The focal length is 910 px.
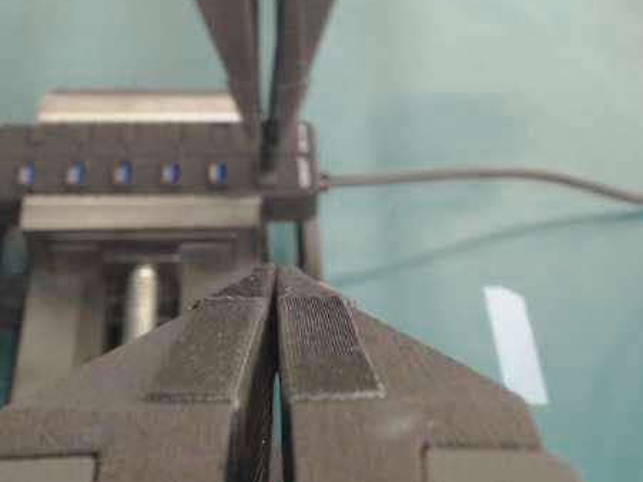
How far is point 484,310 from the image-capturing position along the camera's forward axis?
428 millimetres

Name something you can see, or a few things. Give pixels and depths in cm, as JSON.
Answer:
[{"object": "fixed hub", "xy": [121, 173], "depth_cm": 39.5}]

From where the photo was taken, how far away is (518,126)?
1.657 feet

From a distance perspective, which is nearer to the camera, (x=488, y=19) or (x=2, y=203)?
(x=2, y=203)

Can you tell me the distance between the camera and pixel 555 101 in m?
0.52

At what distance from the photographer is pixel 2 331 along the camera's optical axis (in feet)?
1.31

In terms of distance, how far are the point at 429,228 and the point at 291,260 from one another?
73mm

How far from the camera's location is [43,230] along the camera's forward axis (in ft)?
1.24

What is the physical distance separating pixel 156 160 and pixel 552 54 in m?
0.27

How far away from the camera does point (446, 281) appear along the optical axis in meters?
0.44

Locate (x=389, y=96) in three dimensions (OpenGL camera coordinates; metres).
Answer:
(0.038, 0.081, -0.512)

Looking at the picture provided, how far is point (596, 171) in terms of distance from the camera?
19.21 inches

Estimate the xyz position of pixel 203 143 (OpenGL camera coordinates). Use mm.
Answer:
(-53, 44, -409)

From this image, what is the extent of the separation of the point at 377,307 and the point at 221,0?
0.18 meters

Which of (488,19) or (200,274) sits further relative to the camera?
(488,19)

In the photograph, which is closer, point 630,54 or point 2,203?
point 2,203

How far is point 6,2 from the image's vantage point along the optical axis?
0.54 meters

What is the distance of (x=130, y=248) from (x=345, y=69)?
198 mm
